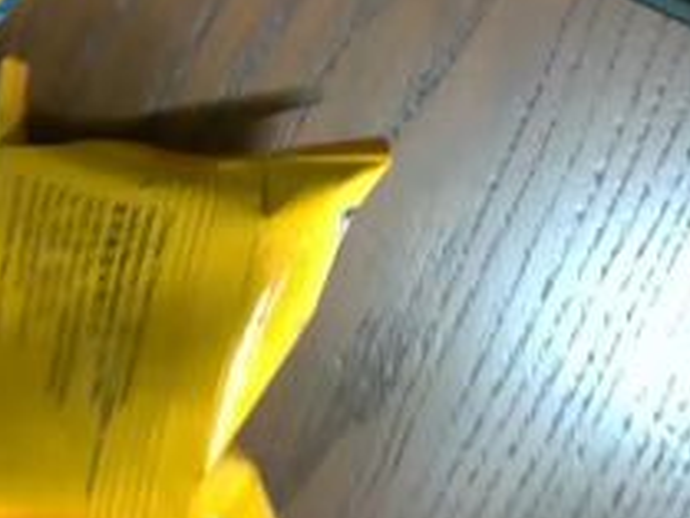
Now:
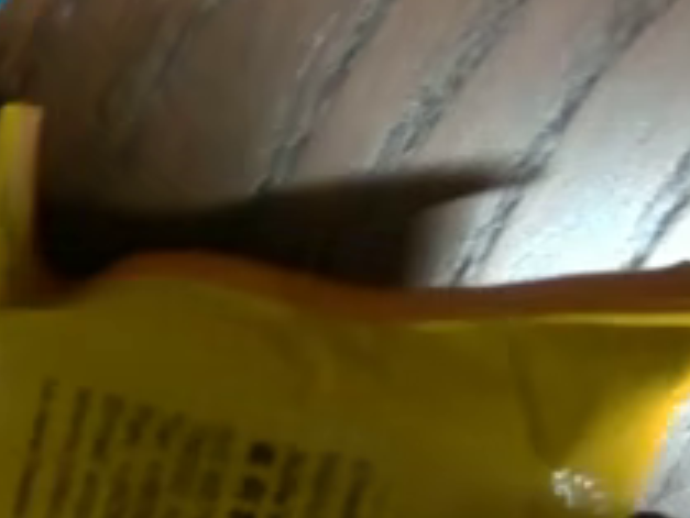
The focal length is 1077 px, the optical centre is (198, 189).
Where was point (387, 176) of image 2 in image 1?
[228, 101]
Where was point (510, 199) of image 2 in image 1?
[301, 114]
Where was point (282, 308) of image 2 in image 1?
[140, 151]
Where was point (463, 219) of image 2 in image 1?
[274, 128]
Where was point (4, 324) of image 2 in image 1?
out of view
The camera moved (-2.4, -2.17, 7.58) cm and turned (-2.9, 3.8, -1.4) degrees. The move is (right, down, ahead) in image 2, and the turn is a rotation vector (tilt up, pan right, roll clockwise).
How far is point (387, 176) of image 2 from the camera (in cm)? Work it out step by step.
Match in image 1: (228, 101)
Lens distortion: small
Corrected for the turn = (228, 101) rotated by (2.9, -3.8, 1.4) degrees = (159, 46)
Disparity in x = 159 − 387 = -228 px
Pixels from centre = 159 − 198 = -39 px
Depth = (focal length × move right − pixels from centre × move ahead) ÷ disparity = (1077 × (-2.4) − (-39) × 7.58) ÷ (-228) = (-2584.8 − (-295.62)) ÷ (-228) = -2289.18 ÷ (-228) = 10.0 cm
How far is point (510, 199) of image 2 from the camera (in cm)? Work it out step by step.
Match in image 1: (301, 114)
Lens distortion: small
Corrected for the turn = (301, 114) rotated by (2.9, -3.8, 1.4) degrees = (232, 61)
Disparity in x = 232 − 510 = -278 px
Pixels from centre = 232 − 198 = 34 px
Depth = (focal length × move right − pixels from centre × move ahead) ÷ disparity = (1077 × (-2.4) − 34 × 7.58) ÷ (-278) = (-2584.8 − 257.72) ÷ (-278) = -2842.52 ÷ (-278) = 10.2 cm
